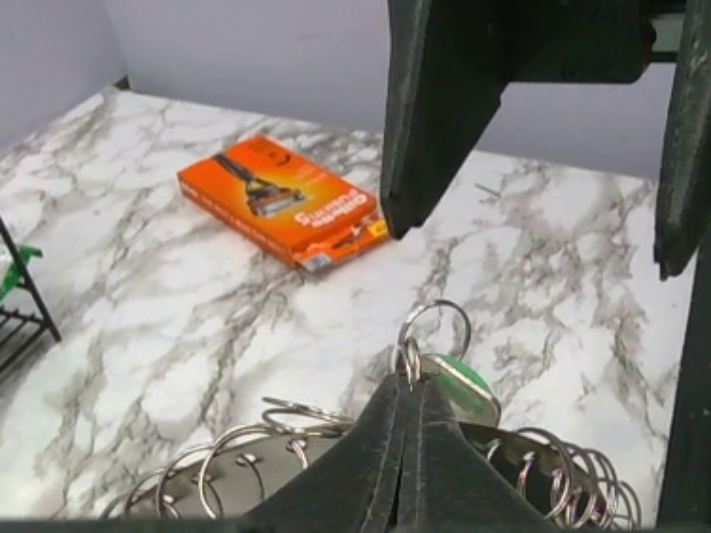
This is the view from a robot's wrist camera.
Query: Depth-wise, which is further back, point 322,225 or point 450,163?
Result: Between point 322,225 and point 450,163, the one lying at greater depth is point 322,225.
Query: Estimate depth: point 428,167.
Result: The estimated depth of point 428,167 from the camera is 6.6 inches.
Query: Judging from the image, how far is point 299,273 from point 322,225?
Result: Taking depth into account, point 299,273 and point 322,225 are 1.8 inches apart.
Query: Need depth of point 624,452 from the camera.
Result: The estimated depth of point 624,452 from the camera is 18.0 inches.
